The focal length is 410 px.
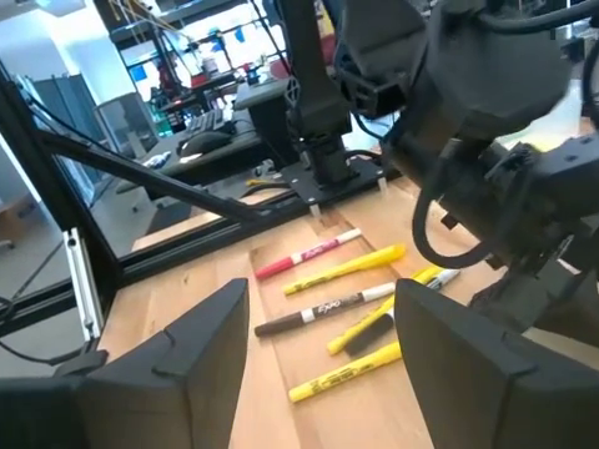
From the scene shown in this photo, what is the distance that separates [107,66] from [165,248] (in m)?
4.575

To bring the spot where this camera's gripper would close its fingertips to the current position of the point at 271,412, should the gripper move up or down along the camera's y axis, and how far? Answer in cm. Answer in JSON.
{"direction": "down", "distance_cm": 12.0}

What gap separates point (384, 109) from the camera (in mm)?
297

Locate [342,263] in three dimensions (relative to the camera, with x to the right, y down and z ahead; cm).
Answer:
(4.5, 4.2, 43.1)

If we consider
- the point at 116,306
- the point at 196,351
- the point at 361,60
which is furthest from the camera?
the point at 116,306

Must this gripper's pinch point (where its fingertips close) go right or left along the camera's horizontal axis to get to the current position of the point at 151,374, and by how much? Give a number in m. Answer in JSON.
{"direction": "left", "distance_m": 0.028}

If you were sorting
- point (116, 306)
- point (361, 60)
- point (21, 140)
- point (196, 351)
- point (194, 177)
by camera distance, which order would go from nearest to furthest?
1. point (196, 351)
2. point (361, 60)
3. point (21, 140)
4. point (116, 306)
5. point (194, 177)

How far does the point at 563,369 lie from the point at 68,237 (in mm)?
572

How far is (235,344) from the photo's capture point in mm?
84

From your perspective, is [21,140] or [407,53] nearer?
[407,53]

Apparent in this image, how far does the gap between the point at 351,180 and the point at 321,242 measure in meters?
0.139

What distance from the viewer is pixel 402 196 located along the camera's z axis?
1.803 feet

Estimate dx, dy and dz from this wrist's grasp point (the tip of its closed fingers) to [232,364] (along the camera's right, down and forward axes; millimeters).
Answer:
(-21, 10, -27)

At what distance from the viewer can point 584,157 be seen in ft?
0.695

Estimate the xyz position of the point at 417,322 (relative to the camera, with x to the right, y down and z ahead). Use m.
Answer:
(0.027, 0.022, 0.092)

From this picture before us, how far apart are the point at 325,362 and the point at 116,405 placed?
0.306 m

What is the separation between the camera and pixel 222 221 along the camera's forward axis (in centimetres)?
60.8

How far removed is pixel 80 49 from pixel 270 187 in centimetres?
462.0

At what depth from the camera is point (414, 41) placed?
1.002 feet

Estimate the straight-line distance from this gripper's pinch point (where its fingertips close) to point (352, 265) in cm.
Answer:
32.0

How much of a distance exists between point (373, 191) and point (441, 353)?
52.6 cm

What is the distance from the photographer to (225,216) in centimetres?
58.3

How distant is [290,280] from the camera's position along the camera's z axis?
17.81 inches

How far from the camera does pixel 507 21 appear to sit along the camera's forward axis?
0.668 ft

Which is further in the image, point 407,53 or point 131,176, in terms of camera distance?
point 131,176

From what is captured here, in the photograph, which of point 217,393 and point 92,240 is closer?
point 217,393

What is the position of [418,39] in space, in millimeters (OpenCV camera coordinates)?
(89, -139, 306)
